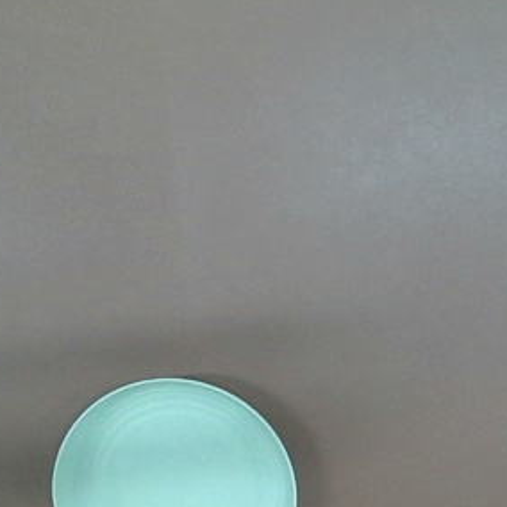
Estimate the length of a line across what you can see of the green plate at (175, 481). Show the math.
Physical size: about 22.2 cm
Edges: (54, 493), (295, 493)
Size in pixels = 295 - 54 = 241 px
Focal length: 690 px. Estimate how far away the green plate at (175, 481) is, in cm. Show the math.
Distance = focal length * physical size / size in pixels = 690 * 22.2 / 241 = 63.6 cm
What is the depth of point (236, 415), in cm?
62.7
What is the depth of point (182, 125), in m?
0.59
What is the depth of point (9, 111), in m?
0.59
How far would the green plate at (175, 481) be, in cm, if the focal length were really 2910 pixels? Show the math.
Distance = focal length * physical size / size in pixels = 2910 * 22.2 / 241 = 268.1 cm
